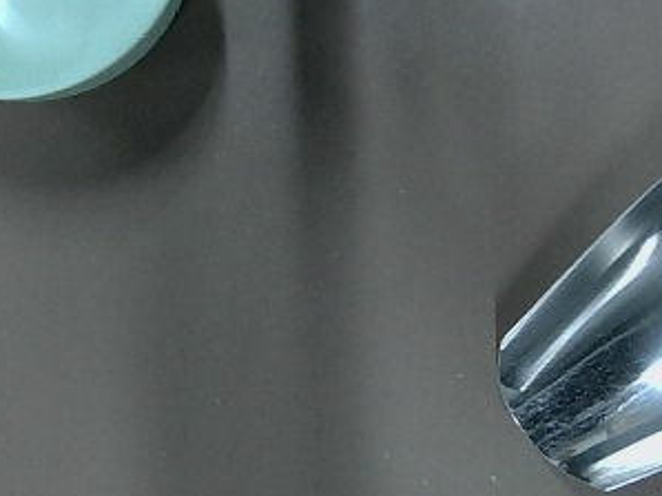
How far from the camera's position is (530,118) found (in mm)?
409

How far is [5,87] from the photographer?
1.314ft

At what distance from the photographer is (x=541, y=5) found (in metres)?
0.41

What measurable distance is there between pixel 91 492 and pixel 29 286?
88mm

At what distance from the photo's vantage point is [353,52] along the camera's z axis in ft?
1.38

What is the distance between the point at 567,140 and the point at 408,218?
70 millimetres

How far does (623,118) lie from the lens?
40.4cm

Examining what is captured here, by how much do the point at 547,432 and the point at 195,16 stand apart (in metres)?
0.22

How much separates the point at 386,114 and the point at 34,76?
0.14 meters

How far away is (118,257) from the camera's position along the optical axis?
424 millimetres

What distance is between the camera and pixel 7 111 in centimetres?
43.6

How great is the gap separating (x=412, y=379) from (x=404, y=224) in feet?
0.20

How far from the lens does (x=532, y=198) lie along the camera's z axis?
0.41 meters

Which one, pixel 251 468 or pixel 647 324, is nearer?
pixel 647 324

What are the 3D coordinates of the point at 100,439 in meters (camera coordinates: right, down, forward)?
(-0.094, 0.078, 0.418)

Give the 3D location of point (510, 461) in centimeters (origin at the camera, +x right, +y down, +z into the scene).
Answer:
(7.1, 8.4, 39.6)

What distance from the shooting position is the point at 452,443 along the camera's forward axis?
1.312 feet

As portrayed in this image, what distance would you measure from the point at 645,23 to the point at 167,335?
22.9 cm

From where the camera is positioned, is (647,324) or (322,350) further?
(322,350)

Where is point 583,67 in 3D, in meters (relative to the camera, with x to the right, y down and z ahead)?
(0.101, -0.072, 0.408)
